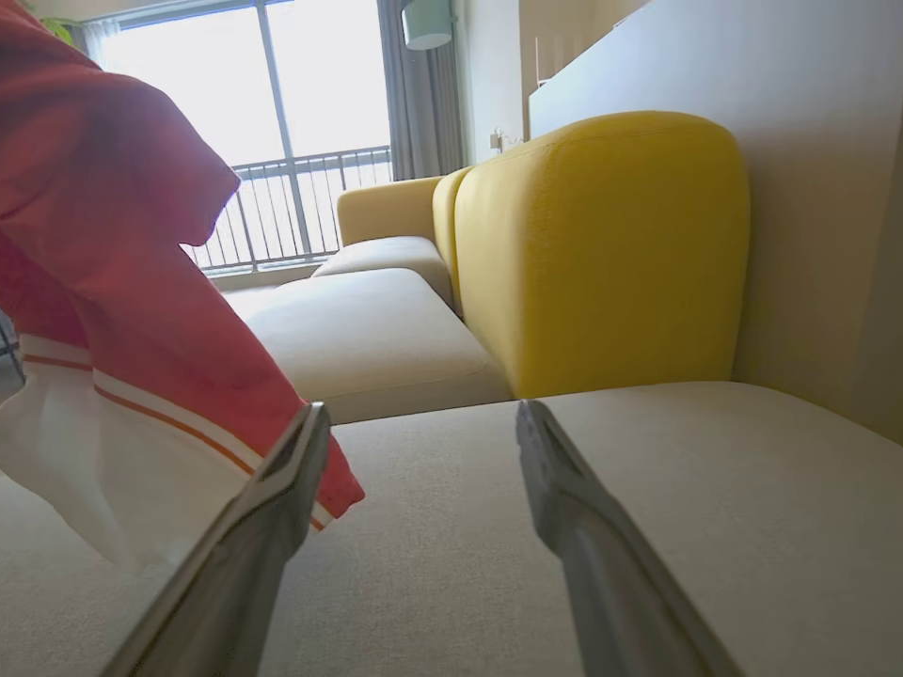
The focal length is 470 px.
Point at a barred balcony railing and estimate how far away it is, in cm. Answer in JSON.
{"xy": [278, 227], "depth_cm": 345.8}
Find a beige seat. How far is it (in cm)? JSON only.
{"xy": [374, 351], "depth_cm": 81.4}
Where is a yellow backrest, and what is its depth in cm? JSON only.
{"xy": [605, 210], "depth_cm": 58.2}
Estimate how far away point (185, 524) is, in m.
0.226
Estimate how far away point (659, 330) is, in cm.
61.0
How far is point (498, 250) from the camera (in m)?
0.780
